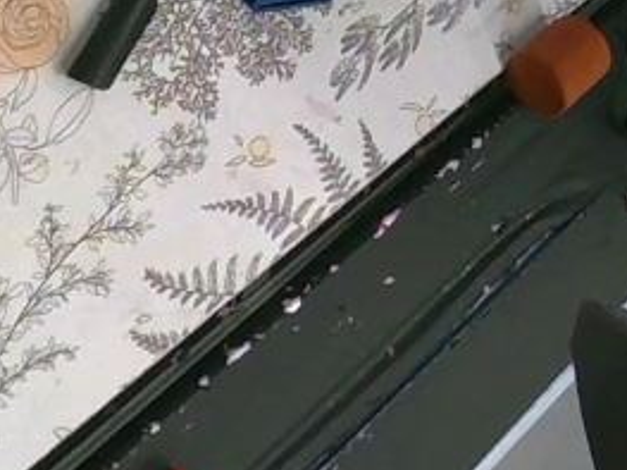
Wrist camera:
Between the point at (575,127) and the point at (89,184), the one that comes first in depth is the point at (89,184).
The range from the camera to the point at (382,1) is 0.36 metres.
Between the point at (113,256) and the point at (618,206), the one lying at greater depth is the point at (618,206).
